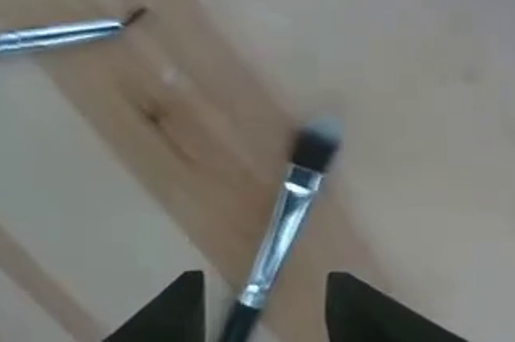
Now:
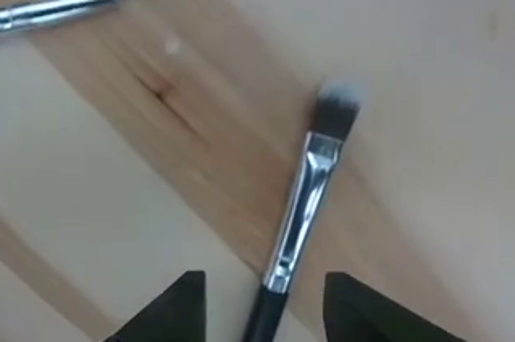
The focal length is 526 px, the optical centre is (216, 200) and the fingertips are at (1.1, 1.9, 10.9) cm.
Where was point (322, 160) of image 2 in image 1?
[302, 190]
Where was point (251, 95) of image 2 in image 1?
[238, 124]
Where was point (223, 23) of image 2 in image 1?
[217, 57]
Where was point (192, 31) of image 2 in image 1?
[188, 62]
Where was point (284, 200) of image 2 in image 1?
[264, 222]
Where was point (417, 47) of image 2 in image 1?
[397, 92]
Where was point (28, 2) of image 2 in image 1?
[35, 26]
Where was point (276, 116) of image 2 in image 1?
[261, 145]
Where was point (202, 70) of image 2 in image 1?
[195, 98]
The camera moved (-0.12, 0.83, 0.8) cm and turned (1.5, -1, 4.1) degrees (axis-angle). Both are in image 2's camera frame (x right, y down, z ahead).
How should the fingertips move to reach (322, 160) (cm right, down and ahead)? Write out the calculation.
Match in image 1: (302, 190)
Lens distortion: small
Corrected for the turn = (302, 190) rotated by (-1.5, 1, -4.1) degrees = (311, 197)
Disparity in y = 197 - 160 = 37 px
Pixels from centre = 197 - 200 = -3 px
Depth = (focal length * move down - pixels from centre * move ahead) / disparity = (526 * 0.83 - (-3) * 0.8) / 37 = (436.58 - (-2.4)) / 37 = 438.98 / 37 = 11.9 cm
Right of the camera = (x - centre x) * depth / focal length = (322 - 216) * 11.9 / 526 = 2.4 cm
Down from the camera = (y - centre y) * depth / focal length = (160 - 200) * 11.9 / 526 = -0.9 cm
From the fingertips = (right, down, depth) - fingertips = (2.4, -0.9, 11.9) - (1.1, 1.9, 10.9) = (1.3, -2.8, 1.0) cm
Would the fingertips close on that exact spot? no
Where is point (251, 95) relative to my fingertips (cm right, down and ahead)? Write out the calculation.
Match in image 1: (238, 124)
Lens distortion: small
Corrected for the turn = (238, 124) rotated by (-1.5, 1, -4.1) degrees = (242, 136)
Disparity in y = 136 - 95 = 41 px
Pixels from centre = 136 - 200 = -64 px
Depth = (focal length * move down - pixels from centre * move ahead) / disparity = (526 * 0.83 - (-64) * 0.8) / 41 = (436.58 - (-51.2)) / 41 = 487.78 / 41 = 11.9 cm
Right of the camera = (x - centre x) * depth / focal length = (251 - 216) * 11.9 / 526 = 0.8 cm
Down from the camera = (y - centre y) * depth / focal length = (95 - 200) * 11.9 / 526 = -2.4 cm
From the fingertips = (right, down, depth) - fingertips = (0.8, -2.4, 11.9) - (1.1, 1.9, 10.9) = (-0.3, -4.3, 1.0) cm
Would the fingertips close on that exact spot? no
